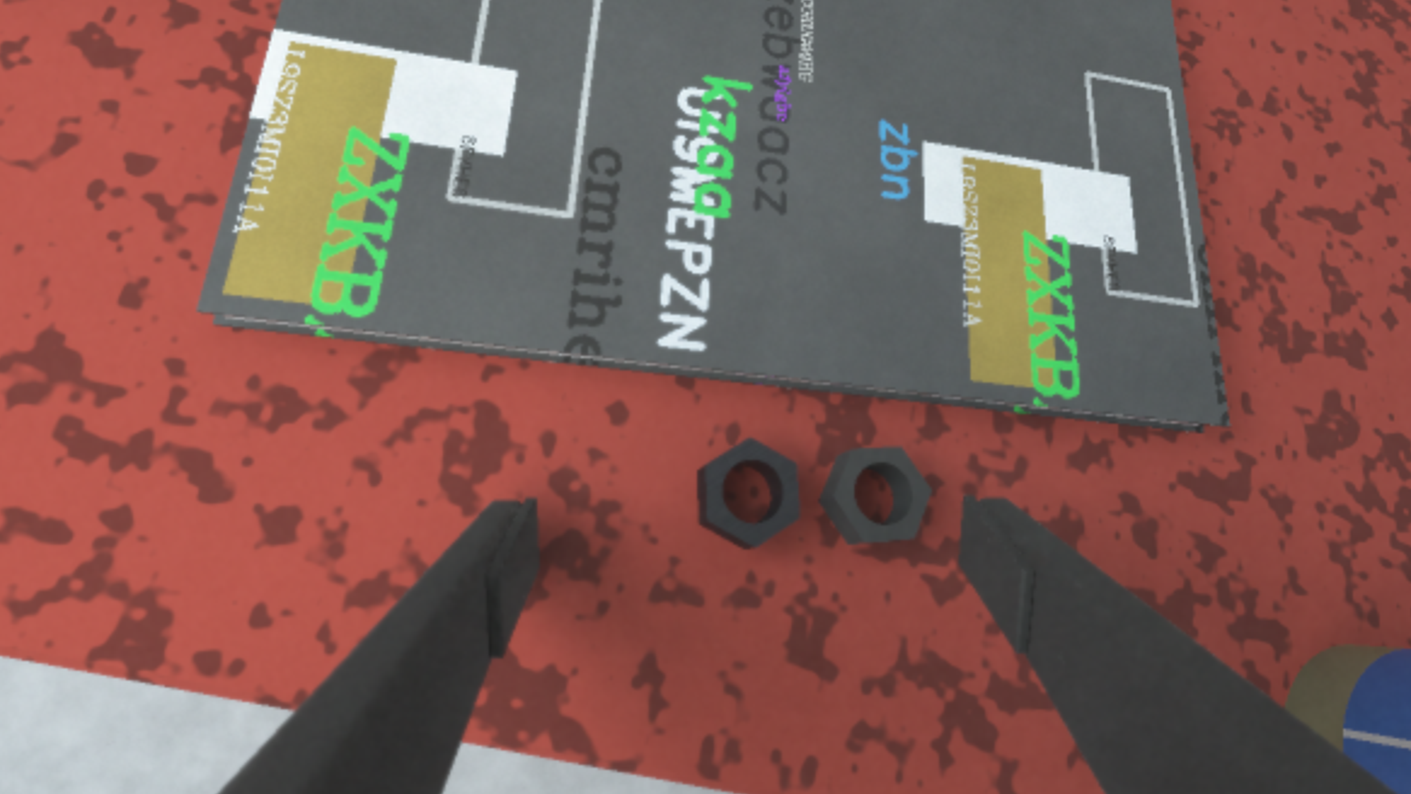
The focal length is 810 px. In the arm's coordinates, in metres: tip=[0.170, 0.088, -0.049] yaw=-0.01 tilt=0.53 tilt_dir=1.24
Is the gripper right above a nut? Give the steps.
Nut: at (775, 480)
Where the gripper would land: (747, 531)
Gap right in the picture ≈ 0.007 m
Gap up in the picture ≈ 0.011 m
Picture right, in the arm's axes = (cos(yaw), sin(yaw)) = (cos(-0.01), sin(-0.01)) = (1.000, -0.010)
Picture up, in the arm's axes = (-sin(yaw), cos(yaw)) = (0.010, 1.000)
Move = gap right · picture right + gap up · picture up = 0.007 · (1.000, -0.010) + 0.011 · (0.010, 1.000) = (0.007, 0.011) m
Target = tip + move = (0.170, 0.088) + (0.007, 0.011) = (0.177, 0.099) m
Length of the move = √(0.007² + 0.011²) = 0.013 m
Lined up (within 0.02 m)? 0.013 < 0.02, so yes
